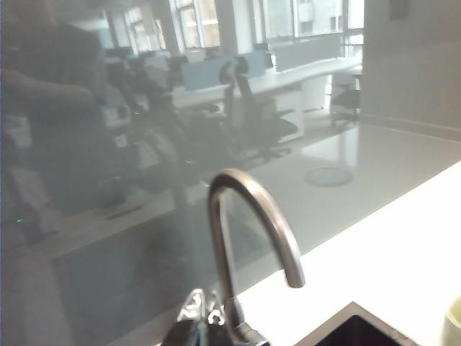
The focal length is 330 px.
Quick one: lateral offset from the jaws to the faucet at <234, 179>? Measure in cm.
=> Right 0.4 centimeters.
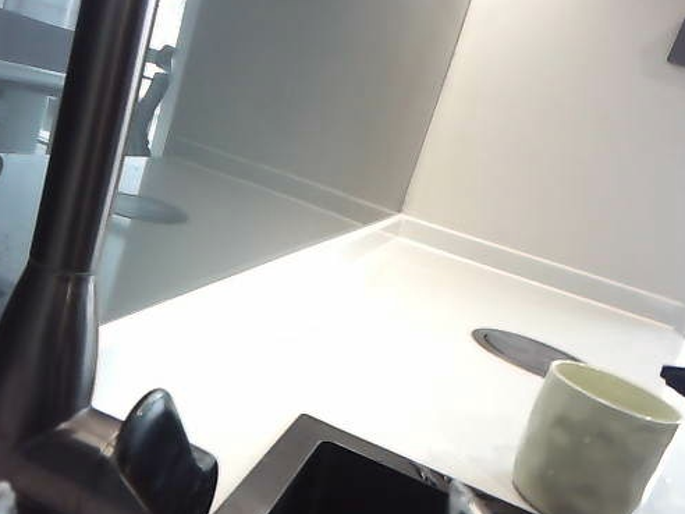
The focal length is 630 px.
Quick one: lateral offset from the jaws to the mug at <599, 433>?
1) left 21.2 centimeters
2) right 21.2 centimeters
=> 2)
